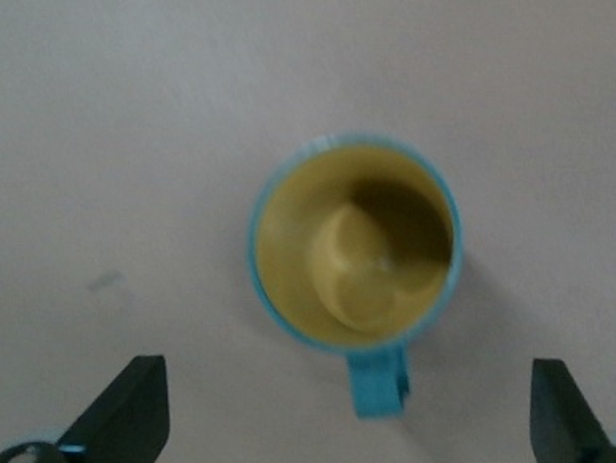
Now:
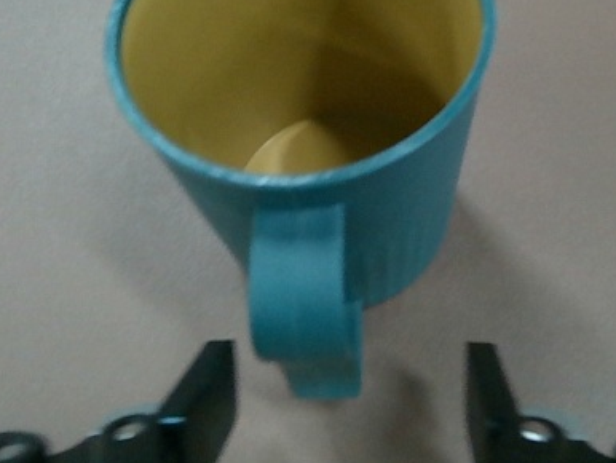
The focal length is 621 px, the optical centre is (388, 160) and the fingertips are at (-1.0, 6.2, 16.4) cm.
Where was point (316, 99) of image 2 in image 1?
[355, 196]
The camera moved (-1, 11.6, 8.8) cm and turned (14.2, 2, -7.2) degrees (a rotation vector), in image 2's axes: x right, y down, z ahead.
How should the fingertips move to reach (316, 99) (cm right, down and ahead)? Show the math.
Same point in image 1: (355, 196)
Lens distortion: small
Corrected for the turn = (355, 196) rotated by (-14.2, -2, 7.2) degrees = (317, 350)
Shift in y = 350 - 99 = 251 px
Pixels from centre = 350 - 160 = 190 px
Depth = (focal length * move down - pixels from centre * move ahead) / shift = (621 * 11.6 - 190 * 8.8) / 251 = (7203.6 - 1672) / 251 = 5531.6 / 251 = 22.0 cm
Right of the camera = (x - centre x) * depth / focal length = (316 - 388) * 22.0 / 621 = -2.6 cm
Down from the camera = (y - centre y) * depth / focal length = (99 - 160) * 22.0 / 621 = -2.2 cm
Offset = (right, down, depth) - fingertips = (-2.6, -2.2, 22.0) - (-1.0, 6.2, 16.4) = (-1.6, -8.4, 5.6) cm
Is that point where the fingertips would close? no
